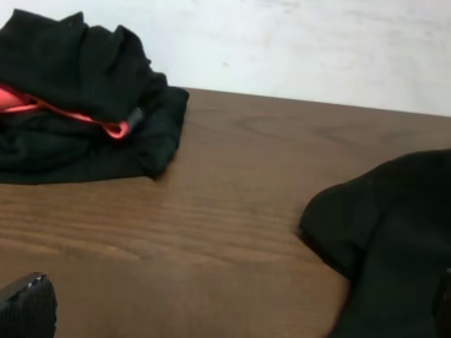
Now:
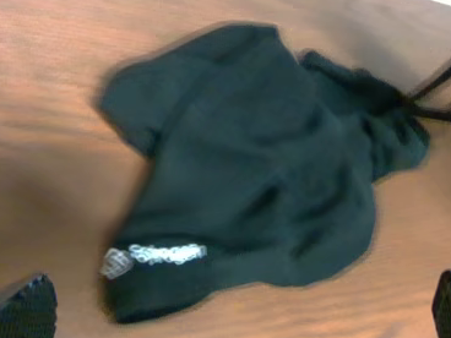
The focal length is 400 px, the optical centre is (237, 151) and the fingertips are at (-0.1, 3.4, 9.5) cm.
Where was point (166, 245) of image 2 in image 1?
out of view
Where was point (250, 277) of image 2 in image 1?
out of view
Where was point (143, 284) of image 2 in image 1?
out of view
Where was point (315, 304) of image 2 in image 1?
out of view
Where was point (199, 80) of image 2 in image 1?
[392, 198]
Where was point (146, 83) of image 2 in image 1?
[342, 202]
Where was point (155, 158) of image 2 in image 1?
[359, 274]
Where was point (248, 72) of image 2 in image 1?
[441, 187]
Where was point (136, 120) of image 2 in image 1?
[338, 237]
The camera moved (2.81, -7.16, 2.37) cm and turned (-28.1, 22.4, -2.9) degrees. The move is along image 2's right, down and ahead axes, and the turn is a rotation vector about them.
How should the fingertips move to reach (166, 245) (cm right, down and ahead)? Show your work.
Same point in image 1: out of view, so can't triangulate
Estimated depth ≈ 27.7 cm
Right of the camera = (x - centre x) × depth / focal length = (166 - 237) × 27.7 / 400 = -4.9 cm
Down from the camera = (y - centre y) × depth / focal length = (245 - 151) × 27.7 / 400 = 6.5 cm
Offset = (right, down, depth) - fingertips = (-4.9, 6.5, 27.7) - (-0.1, 3.4, 9.5) = (-4.8, 3.1, 18.2) cm
Between the fingers? no
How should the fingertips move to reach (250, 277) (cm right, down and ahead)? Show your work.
Same point in image 1: out of view, so can't triangulate
Estimated depth ≈ 28.5 cm
Right of the camera = (x - centre x) × depth / focal length = (250 - 237) × 28.5 / 400 = 0.9 cm
Down from the camera = (y - centre y) × depth / focal length = (277 - 151) × 28.5 / 400 = 9.0 cm
Offset = (right, down, depth) - fingertips = (0.9, 9.0, 28.5) - (-0.1, 3.4, 9.5) = (1.0, 5.6, 19.0) cm
Between the fingers? no
